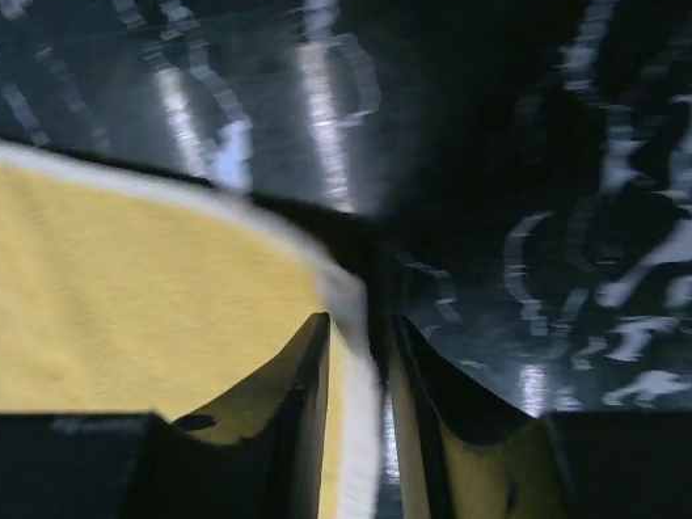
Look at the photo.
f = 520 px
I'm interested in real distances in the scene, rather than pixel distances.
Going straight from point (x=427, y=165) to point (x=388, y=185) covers 1.2 cm.
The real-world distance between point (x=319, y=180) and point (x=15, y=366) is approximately 19.3 cm.
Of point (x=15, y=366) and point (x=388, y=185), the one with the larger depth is point (x=15, y=366).
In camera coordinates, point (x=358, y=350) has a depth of 16.9 cm.
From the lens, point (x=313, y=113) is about 13.2 cm away.
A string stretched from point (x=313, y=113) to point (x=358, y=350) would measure 7.8 cm.
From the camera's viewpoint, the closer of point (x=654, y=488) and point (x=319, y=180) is point (x=654, y=488).
